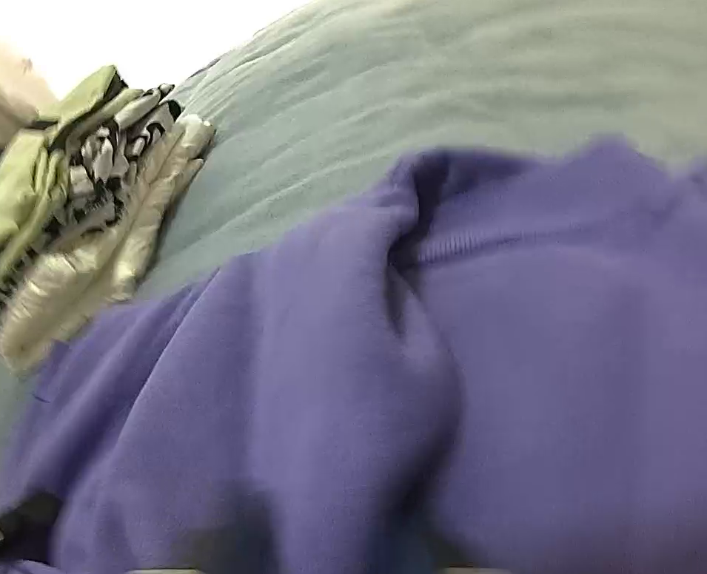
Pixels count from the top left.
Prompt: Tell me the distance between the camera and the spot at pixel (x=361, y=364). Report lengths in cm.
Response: 13.3 centimeters.

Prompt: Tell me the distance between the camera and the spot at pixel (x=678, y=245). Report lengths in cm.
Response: 15.4 centimeters.

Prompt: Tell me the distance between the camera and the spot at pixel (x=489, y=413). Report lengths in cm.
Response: 14.3 centimeters.

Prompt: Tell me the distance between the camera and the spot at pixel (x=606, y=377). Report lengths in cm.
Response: 13.3 centimeters.

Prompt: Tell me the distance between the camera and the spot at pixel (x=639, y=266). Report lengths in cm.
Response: 15.3 centimeters.

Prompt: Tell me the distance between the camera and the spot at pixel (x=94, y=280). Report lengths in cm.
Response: 39.7 centimeters.

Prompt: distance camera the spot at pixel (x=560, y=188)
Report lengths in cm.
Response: 19.8 centimeters.

